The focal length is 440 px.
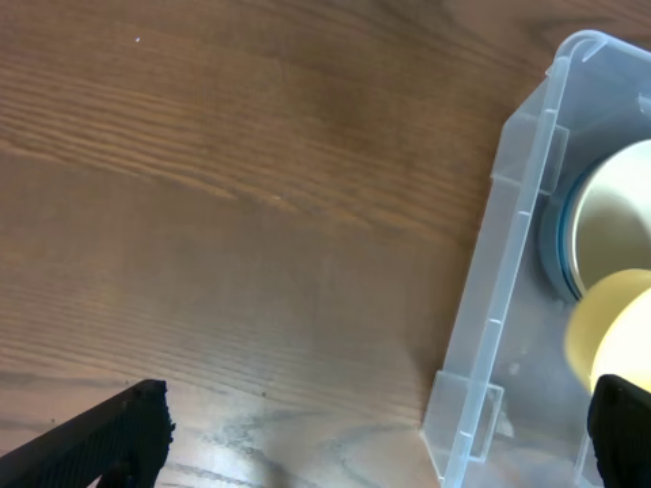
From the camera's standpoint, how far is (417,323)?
0.436 metres

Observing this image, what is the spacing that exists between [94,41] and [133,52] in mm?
35

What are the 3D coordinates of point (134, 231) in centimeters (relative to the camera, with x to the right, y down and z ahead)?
(-17.3, -1.2, 42.2)

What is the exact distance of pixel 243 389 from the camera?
42.0cm

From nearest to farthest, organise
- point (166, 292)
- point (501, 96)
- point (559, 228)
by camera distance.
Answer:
point (559, 228) < point (166, 292) < point (501, 96)

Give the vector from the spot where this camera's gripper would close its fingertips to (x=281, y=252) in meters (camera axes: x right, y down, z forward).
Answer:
(-0.050, -0.025, 0.335)

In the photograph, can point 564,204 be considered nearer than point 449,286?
Yes

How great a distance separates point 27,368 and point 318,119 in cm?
34.4

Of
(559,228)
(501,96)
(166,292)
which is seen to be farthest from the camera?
(501,96)

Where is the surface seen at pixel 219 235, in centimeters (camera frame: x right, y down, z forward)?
(-9.9, -0.8, 42.7)

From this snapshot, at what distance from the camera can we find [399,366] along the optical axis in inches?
17.00

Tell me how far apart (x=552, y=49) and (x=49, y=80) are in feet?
1.671

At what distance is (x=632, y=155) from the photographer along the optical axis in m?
0.360

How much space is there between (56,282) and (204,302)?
5.06 inches

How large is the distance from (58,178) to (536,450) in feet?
1.748

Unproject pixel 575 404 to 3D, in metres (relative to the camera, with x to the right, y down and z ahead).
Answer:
(0.264, 0.170, 0.438)

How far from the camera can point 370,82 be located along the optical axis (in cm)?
44.7

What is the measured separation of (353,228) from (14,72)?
1.107 feet

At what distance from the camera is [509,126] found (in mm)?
431

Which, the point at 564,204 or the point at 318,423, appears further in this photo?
the point at 318,423

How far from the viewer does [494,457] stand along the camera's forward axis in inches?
16.91

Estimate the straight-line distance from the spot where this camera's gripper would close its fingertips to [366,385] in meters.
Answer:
0.351

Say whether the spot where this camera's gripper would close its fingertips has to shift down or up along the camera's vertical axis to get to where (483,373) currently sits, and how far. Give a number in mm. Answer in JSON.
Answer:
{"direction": "down", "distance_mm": 58}

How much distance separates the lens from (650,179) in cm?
37.7

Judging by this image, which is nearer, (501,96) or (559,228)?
(559,228)

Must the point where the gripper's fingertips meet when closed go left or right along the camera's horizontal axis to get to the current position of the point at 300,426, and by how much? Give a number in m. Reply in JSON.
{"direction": "left", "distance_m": 0.031}

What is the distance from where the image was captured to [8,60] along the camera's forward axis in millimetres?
423
